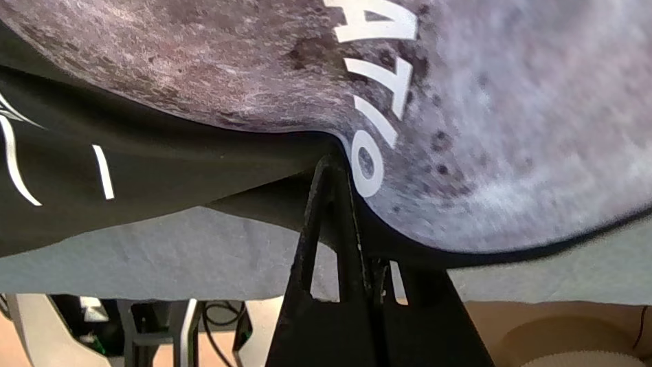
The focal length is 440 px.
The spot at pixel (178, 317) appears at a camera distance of 71.6 centimeters.
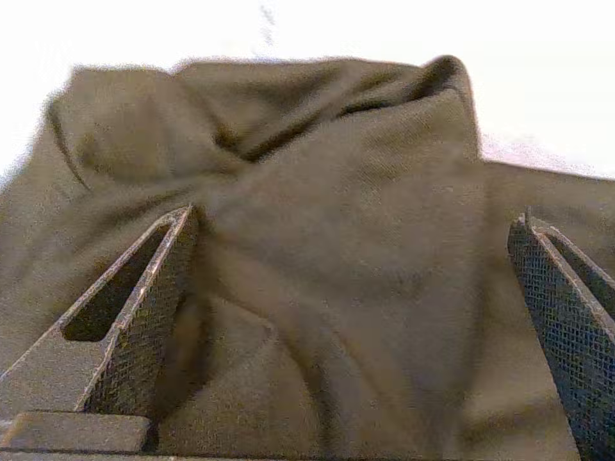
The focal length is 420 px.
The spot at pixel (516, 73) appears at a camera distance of 17.4 centimeters.
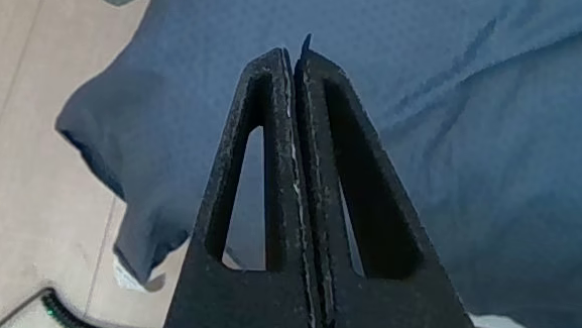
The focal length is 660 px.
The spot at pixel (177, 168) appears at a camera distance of 44.1 centimeters.
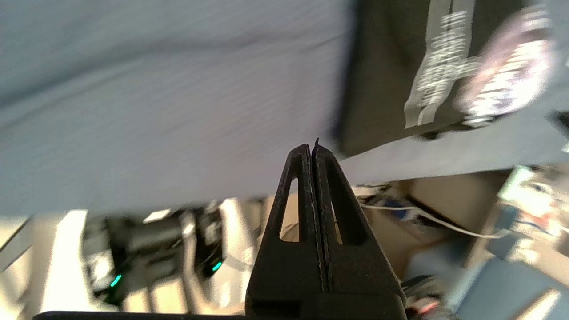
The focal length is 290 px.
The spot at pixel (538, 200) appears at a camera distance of 103.7 centimeters.
